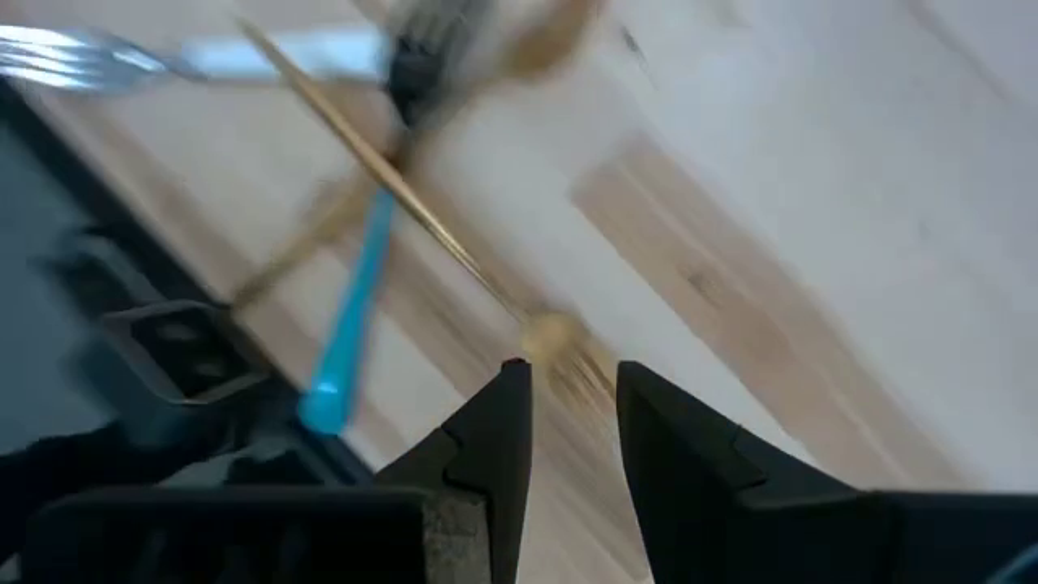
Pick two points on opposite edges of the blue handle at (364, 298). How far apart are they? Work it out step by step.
Actual size ≈ 9.8 cm
Opposite edges: (317, 432), (395, 211)
Size in pixels = √((395 − 317)² + (432 − 211)²) = 234 px
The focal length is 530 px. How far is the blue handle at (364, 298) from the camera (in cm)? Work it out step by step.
Depth = focal length × actual size ÷ size in pixels = 530 × 9.8 ÷ 234 = 22.2 cm
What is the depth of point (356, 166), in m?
0.211
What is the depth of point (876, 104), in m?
0.186
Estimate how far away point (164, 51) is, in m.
0.217
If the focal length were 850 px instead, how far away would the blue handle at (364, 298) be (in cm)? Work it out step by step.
Depth = focal length × actual size ÷ size in pixels = 850 × 9.8 ÷ 234 = 35.6 cm
